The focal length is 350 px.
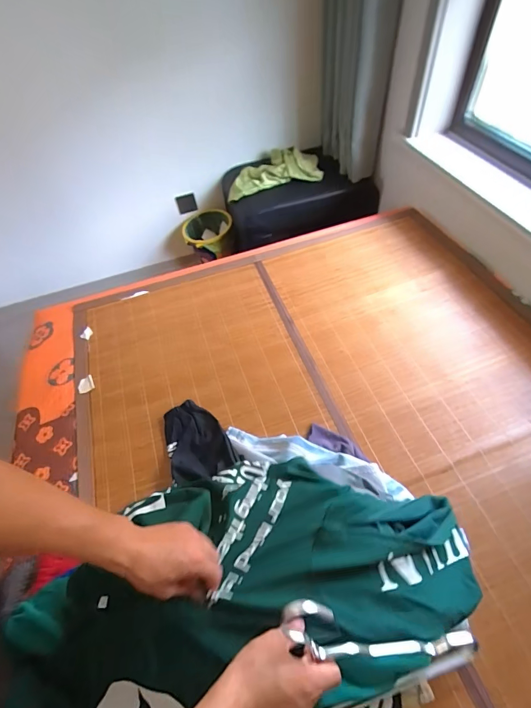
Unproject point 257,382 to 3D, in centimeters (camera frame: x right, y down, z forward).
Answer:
(-2.1, 7.1, 88.8)

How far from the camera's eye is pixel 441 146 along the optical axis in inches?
49.29

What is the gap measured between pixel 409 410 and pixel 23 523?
752 mm

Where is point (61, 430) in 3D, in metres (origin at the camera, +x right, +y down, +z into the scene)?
(-0.496, 0.185, 0.852)

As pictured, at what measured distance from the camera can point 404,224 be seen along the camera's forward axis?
129.1 cm

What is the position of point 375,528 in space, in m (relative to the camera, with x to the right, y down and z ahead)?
(0.165, 0.261, 0.525)

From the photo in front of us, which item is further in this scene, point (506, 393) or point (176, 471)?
point (506, 393)

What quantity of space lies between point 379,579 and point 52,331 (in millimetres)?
1022

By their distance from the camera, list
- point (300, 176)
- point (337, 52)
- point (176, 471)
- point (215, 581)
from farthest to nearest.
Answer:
point (337, 52) → point (300, 176) → point (176, 471) → point (215, 581)

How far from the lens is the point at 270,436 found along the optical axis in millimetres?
787

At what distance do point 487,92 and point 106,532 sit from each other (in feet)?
5.94

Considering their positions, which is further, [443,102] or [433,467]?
[443,102]

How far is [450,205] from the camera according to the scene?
1.30 m

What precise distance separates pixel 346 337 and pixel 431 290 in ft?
1.07

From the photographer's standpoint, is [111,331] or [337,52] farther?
[337,52]

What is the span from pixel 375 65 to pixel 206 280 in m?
1.26

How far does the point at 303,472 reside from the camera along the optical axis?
0.59m

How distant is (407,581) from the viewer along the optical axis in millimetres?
496

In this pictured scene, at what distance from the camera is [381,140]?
1.72 metres

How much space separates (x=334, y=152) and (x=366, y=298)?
1.12m

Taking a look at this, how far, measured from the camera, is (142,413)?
0.86 meters

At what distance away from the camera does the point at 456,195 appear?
129.3cm

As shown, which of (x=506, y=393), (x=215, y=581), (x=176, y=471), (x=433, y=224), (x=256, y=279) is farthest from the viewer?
(x=433, y=224)
